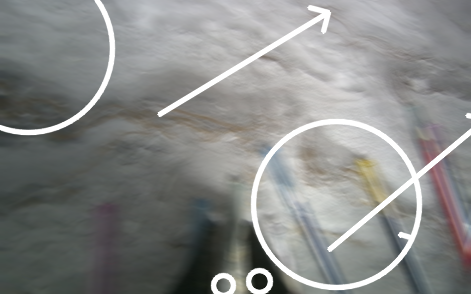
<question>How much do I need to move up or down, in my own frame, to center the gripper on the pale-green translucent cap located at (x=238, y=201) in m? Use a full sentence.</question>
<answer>In the tool frame, the up-or-down offset from the tool line to the pale-green translucent cap located at (x=238, y=201) is 0.009 m up.</answer>
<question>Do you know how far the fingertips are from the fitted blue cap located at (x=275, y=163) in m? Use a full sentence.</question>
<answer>Measured from the fingertips, the fitted blue cap located at (x=275, y=163) is 0.049 m away.</answer>
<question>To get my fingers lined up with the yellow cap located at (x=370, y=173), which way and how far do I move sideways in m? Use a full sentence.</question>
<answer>Laterally, the yellow cap located at (x=370, y=173) lies away from the gripper tips by 0.116 m right.</answer>
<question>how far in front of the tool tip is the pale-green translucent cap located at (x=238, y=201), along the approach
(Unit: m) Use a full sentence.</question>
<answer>The pale-green translucent cap located at (x=238, y=201) lies ahead of the gripper tips, along the gripper axis, by 0.014 m.</answer>
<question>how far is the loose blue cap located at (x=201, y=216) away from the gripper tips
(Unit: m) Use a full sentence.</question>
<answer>The Euclidean distance from the gripper fingertips to the loose blue cap located at (x=201, y=216) is 0.020 m.</answer>
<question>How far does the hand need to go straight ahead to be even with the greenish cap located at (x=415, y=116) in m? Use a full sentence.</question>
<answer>Looking down the gripper's axis, the fingertips are behind the greenish cap located at (x=415, y=116) by 0.105 m.</answer>
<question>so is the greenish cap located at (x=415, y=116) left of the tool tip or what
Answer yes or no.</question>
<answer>No.</answer>
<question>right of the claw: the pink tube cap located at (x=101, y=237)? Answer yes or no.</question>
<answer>No.</answer>
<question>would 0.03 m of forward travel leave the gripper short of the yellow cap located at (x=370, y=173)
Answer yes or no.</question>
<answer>Yes.</answer>
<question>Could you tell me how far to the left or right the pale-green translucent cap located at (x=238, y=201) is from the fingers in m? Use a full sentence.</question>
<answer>The lateral offset of the pale-green translucent cap located at (x=238, y=201) from the gripper fingertips is 0.004 m right.</answer>
